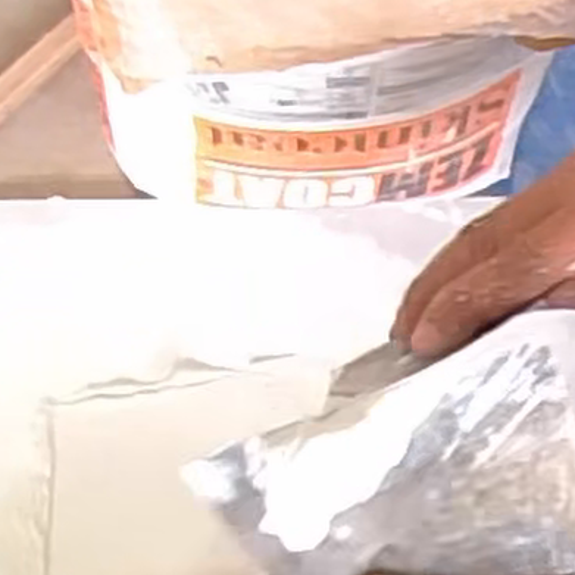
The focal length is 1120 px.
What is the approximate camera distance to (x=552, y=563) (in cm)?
37.1

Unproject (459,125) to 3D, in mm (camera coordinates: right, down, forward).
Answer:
(95, -90, 636)

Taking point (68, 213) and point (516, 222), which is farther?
point (68, 213)

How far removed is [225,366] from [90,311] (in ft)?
0.290

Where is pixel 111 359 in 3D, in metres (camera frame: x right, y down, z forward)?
(-0.105, 0.043, 0.657)

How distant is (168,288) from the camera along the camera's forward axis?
0.680 m

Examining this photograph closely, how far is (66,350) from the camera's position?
2.158ft

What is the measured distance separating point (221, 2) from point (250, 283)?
22.7 centimetres

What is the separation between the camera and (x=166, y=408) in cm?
64.4

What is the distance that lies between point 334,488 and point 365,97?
0.255 m

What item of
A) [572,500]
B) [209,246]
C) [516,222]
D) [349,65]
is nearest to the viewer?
[572,500]

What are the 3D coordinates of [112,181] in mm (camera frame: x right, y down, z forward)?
(-111, -68, 704)

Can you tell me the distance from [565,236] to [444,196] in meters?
0.304

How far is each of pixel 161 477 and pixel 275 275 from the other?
0.485 feet

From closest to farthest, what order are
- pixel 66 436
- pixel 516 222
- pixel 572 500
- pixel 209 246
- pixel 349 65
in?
pixel 572 500, pixel 516 222, pixel 349 65, pixel 66 436, pixel 209 246

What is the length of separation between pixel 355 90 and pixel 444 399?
0.792ft

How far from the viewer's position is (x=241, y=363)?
0.667m

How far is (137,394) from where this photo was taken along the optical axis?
647 mm

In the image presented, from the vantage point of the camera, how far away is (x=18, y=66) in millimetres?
703

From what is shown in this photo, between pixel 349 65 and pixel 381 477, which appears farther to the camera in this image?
pixel 349 65

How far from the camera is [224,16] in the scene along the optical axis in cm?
50.9

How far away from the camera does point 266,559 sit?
42.1cm

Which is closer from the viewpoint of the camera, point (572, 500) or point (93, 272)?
point (572, 500)
